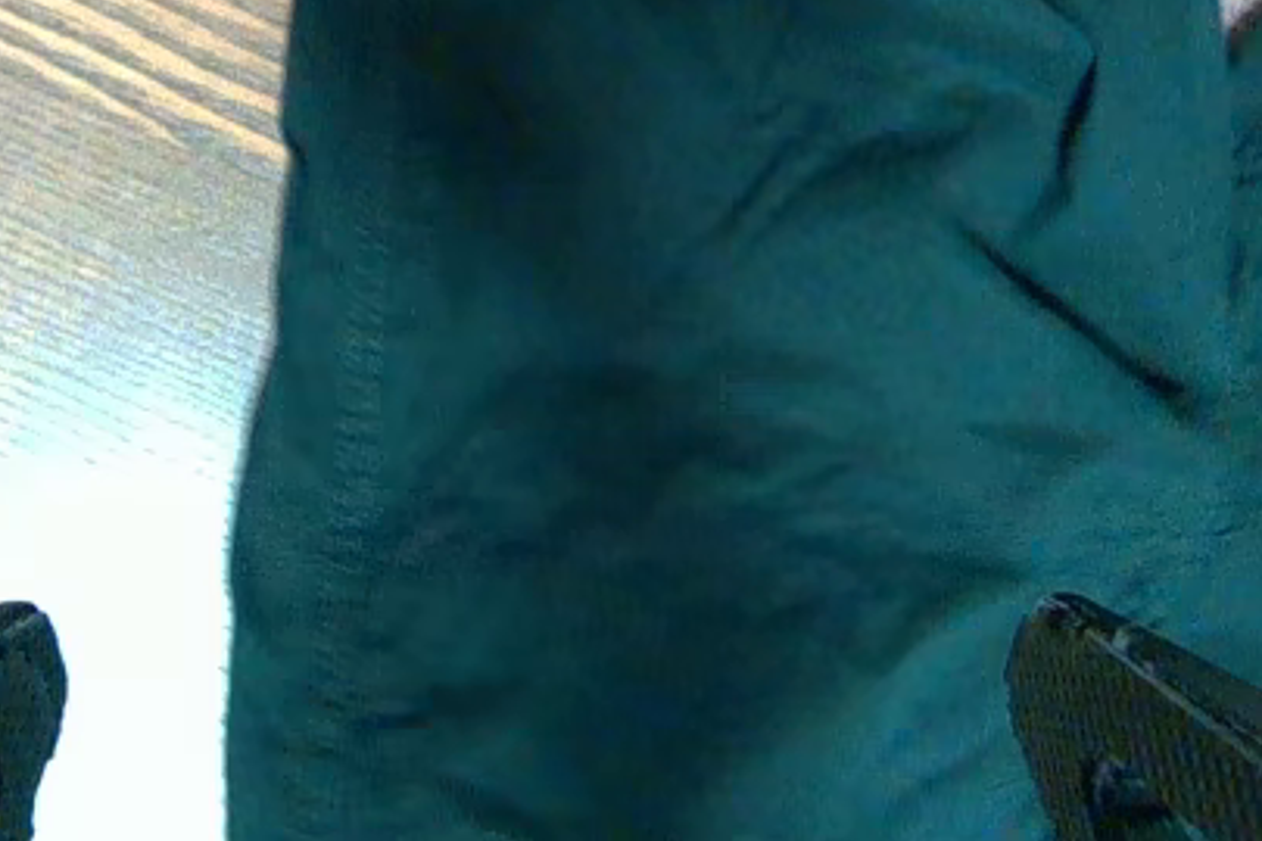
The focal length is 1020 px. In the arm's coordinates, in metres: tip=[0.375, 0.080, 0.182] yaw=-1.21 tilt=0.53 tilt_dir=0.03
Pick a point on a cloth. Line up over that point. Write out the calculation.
Cloth: at (867, 303)
Going straight down, the gripper lands at: (410, 441)
Offset right in the image ~ 0.131 m
Offset up in the image ~ 0.041 m
Image right, in the arm's axes = (cos(yaw), sin(yaw)) = (cos(-1.21), sin(-1.21)) = (0.353, -0.936)
Image up, in the arm's axes = (-sin(yaw), cos(yaw)) = (0.936, 0.353)
Move = offset right * image right + offset up * image up = 0.131 * (0.353, -0.936) + 0.041 * (0.936, 0.353) = (0.085, -0.108) m
Goal = tip + move = (0.375, 0.080) + (0.085, -0.108) = (0.460, -0.028) m
Distance to move = sqrt(0.085**2 + (-0.108)**2) = 0.137 m
Lined up to begin with (within 0.02 m)? 0.137 >= 0.02, so no
